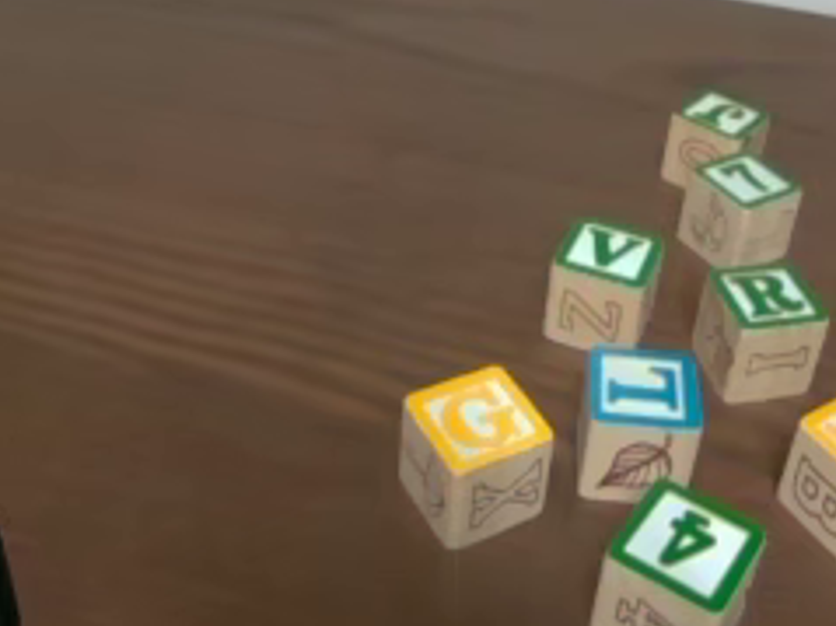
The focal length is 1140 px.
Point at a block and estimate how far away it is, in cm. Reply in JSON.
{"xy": [687, 547], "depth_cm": 27.0}
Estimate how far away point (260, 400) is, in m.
0.335
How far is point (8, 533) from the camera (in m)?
0.288
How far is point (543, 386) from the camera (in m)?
0.353
